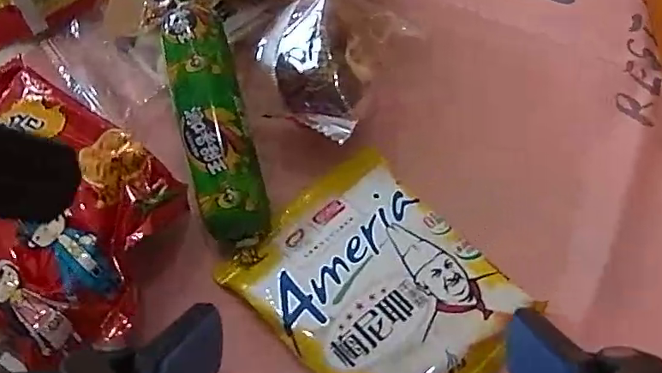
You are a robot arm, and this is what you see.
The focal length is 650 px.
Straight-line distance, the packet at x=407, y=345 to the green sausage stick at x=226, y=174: 7.4 cm.
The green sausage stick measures 2.2 cm across.
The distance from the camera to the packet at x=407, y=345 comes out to 17.5 cm.
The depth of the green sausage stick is 19.4 cm.
